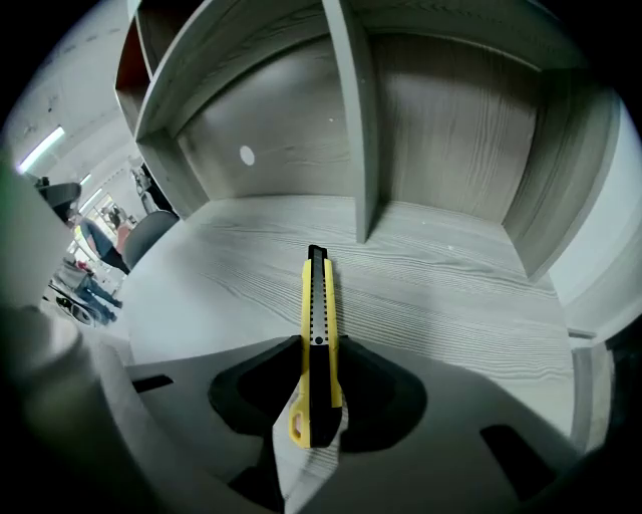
Which of the upright divider at x=356, y=120 and the point at x=393, y=143 is the camera farther from?
The point at x=393, y=143
the depth at the point at x=220, y=152?
31 centimeters
Camera-to-point at x=308, y=125 range?
21 centimeters
how far the upright divider at x=356, y=120 from the point at x=438, y=270
16 centimeters
what is distance between the point at x=422, y=267 and the point at x=280, y=213
25 centimeters
Can you see whether the point at x=438, y=270 or the point at x=280, y=213 is farther from the camera?
The point at x=280, y=213
What is the distance between the point at x=308, y=125 and the point at x=220, y=152, measured point to point?
28 centimeters
Looking at this photo, what's the depth of the point at x=422, y=267?
15 centimeters
